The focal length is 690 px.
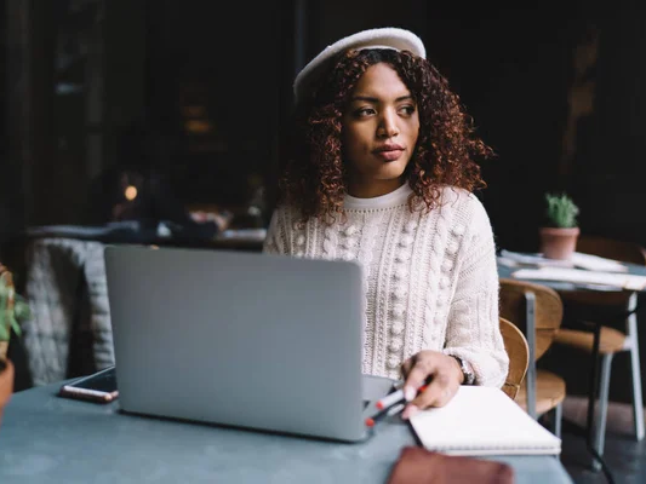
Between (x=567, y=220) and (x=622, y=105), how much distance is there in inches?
42.7

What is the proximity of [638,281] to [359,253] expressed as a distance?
1.47 meters

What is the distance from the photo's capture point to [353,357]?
0.80m

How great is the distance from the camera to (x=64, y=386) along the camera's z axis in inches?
42.8

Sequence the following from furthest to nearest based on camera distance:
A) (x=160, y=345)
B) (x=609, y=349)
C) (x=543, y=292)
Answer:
1. (x=609, y=349)
2. (x=543, y=292)
3. (x=160, y=345)

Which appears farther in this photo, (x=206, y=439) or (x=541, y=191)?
(x=541, y=191)

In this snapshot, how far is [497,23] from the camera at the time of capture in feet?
12.2

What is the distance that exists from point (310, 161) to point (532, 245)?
245 cm

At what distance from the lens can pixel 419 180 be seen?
149 centimetres

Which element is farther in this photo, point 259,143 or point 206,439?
point 259,143

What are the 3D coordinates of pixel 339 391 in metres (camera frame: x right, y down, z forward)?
(0.02, 0.18, 0.83)

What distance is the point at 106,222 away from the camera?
3.70 m

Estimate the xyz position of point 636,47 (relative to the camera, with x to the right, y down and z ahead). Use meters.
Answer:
(1.59, -0.99, 3.48)

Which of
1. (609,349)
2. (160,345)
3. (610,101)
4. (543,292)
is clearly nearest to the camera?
(160,345)

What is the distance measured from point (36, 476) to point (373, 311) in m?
0.79

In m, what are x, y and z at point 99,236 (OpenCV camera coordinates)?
(-1.14, -0.03, 3.49)

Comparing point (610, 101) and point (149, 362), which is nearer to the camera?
point (149, 362)

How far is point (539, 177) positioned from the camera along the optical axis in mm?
3699

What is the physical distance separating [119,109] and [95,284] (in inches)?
57.7

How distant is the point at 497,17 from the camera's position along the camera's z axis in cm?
371

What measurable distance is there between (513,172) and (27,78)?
2825mm

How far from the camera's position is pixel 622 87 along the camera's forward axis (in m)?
3.52

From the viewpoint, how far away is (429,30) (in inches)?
152
